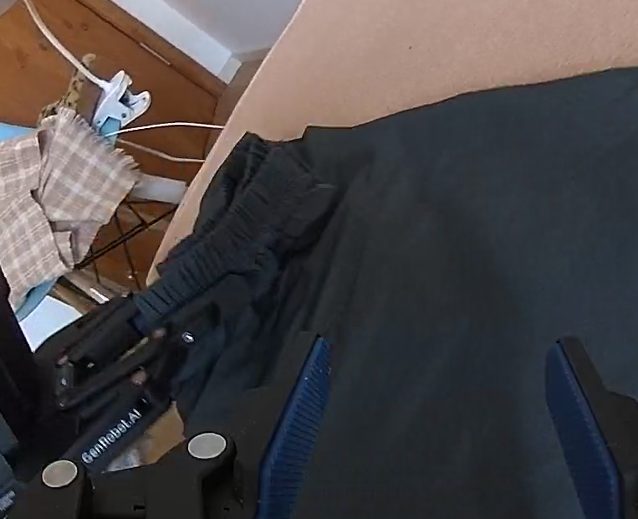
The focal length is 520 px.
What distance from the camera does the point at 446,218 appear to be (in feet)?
0.671

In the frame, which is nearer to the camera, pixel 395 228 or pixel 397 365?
pixel 397 365

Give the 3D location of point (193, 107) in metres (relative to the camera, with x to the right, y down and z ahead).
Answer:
(-0.431, -0.487, 1.623)

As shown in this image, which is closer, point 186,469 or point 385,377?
point 186,469

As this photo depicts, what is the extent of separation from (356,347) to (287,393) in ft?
0.402

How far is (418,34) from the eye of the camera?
0.969 ft

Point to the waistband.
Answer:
[254, 199]

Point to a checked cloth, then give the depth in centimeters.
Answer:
[37, 191], 67.3 centimeters

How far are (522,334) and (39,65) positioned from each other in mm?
1496

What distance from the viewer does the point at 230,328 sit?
0.254m

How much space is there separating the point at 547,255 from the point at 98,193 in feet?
2.231

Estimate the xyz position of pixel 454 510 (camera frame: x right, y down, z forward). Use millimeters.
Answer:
(41, 85, 154)

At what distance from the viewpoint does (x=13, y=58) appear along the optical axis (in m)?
1.178

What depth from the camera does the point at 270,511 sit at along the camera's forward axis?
75 mm

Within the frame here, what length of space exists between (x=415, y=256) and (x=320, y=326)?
59mm

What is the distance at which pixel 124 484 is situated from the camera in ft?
0.262

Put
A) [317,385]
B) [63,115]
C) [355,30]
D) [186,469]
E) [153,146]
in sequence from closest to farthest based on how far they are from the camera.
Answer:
[186,469]
[317,385]
[355,30]
[63,115]
[153,146]

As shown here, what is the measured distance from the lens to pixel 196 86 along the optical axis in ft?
5.353

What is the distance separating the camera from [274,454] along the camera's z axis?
8.2 centimetres
